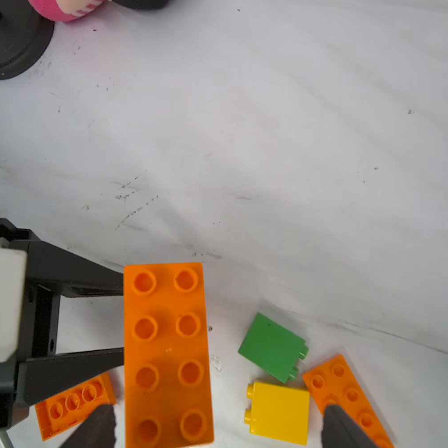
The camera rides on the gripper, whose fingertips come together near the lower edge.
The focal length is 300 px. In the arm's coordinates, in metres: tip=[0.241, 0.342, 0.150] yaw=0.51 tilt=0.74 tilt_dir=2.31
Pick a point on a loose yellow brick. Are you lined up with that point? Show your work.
Loose yellow brick: pixel (278, 412)
Where the gripper would land if lowered vertically: (256, 377)
Gap right in the image ~ 0.016 m
Gap up in the image ~ -0.019 m
Image right, in the arm's axes = (cos(yaw), sin(yaw)) = (cos(0.51), sin(0.51)) = (0.873, 0.488)
Image up, in the arm's axes = (-sin(yaw), cos(yaw)) = (-0.488, 0.873)
Move = gap right * image right + gap up * image up = 0.016 * (0.873, 0.488) + (-0.019) * (-0.488, 0.873) = (0.023, -0.009) m
New position = tip + move = (0.241, 0.342) + (0.023, -0.009) = (0.264, 0.333) m
Length of the move = sqrt(0.023**2 + (-0.009)**2) = 0.025 m
Lined up (within 0.02 m)? 0.025 >= 0.02, so no
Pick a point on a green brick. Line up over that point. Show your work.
Green brick: pixel (272, 345)
Where the gripper would land if lowered vertically: (256, 377)
Gap right in the image ~ 0.013 m
Gap up in the image ~ 0.023 m
Image right, in the arm's axes = (cos(yaw), sin(yaw)) = (cos(0.51), sin(0.51)) = (0.873, 0.488)
Image up, in the arm's axes = (-sin(yaw), cos(yaw)) = (-0.488, 0.873)
Move = gap right * image right + gap up * image up = 0.013 * (0.873, 0.488) + 0.023 * (-0.488, 0.873) = (0.000, 0.026) m
New position = tip + move = (0.241, 0.342) + (0.000, 0.026) = (0.241, 0.368) m
Length of the move = sqrt(0.000**2 + 0.026**2) = 0.026 m
Already lined up (within 0.02 m)? 0.026 >= 0.02, so no
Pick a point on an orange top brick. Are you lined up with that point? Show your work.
Orange top brick: pixel (167, 357)
Where the gripper would land if lowered vertically: (256, 377)
Gap right in the image ~ -0.021 m
Gap up in the image ~ 0.020 m
Image right, in the arm's axes = (cos(yaw), sin(yaw)) = (cos(0.51), sin(0.51)) = (0.873, 0.488)
Image up, in the arm's axes = (-sin(yaw), cos(yaw)) = (-0.488, 0.873)
Move = gap right * image right + gap up * image up = -0.021 * (0.873, 0.488) + 0.020 * (-0.488, 0.873) = (-0.028, 0.007) m
New position = tip + move = (0.241, 0.342) + (-0.028, 0.007) = (0.213, 0.349) m
Length of the move = sqrt((-0.028)**2 + 0.007**2) = 0.029 m
Lined up (within 0.02 m)? 0.029 >= 0.02, so no
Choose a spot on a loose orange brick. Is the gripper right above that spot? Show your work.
Loose orange brick: pixel (341, 385)
Where the gripper would land if lowered vertically: (256, 377)
Gap right in the image ~ 0.059 m
Gap up in the image ~ -0.002 m
Image right, in the arm's axes = (cos(yaw), sin(yaw)) = (cos(0.51), sin(0.51)) = (0.873, 0.488)
Image up, in the arm's axes = (-sin(yaw), cos(yaw)) = (-0.488, 0.873)
Move = gap right * image right + gap up * image up = 0.059 * (0.873, 0.488) + (-0.002) * (-0.488, 0.873) = (0.052, 0.027) m
New position = tip + move = (0.241, 0.342) + (0.052, 0.027) = (0.293, 0.369) m
Length of the move = sqrt(0.052**2 + 0.027**2) = 0.059 m
Lined up (within 0.02 m)? 0.059 >= 0.02, so no
